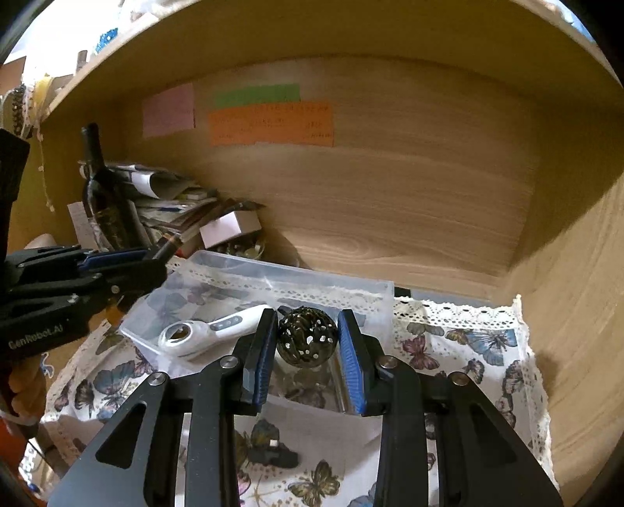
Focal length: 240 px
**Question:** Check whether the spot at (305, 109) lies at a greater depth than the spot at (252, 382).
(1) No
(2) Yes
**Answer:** 2

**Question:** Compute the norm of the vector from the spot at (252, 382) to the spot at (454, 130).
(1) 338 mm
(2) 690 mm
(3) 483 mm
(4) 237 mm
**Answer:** 1

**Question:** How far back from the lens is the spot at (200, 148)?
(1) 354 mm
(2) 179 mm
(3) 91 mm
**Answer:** 1

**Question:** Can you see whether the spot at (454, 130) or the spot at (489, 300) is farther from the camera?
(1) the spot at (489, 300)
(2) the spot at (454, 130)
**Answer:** 1

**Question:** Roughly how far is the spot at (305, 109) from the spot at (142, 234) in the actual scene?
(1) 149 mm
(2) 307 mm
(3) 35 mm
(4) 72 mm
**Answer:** 2

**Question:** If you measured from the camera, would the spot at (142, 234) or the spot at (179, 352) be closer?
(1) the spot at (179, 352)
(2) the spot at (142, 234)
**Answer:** 1

